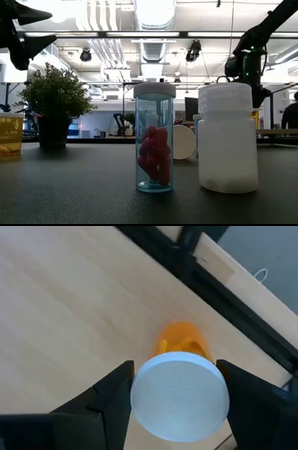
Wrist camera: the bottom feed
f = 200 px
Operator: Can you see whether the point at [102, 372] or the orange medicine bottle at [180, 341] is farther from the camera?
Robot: The point at [102, 372] sits farther back.
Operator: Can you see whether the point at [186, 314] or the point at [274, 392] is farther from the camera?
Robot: The point at [186, 314] sits farther back.
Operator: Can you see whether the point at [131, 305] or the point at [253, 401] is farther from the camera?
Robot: The point at [131, 305] sits farther back.
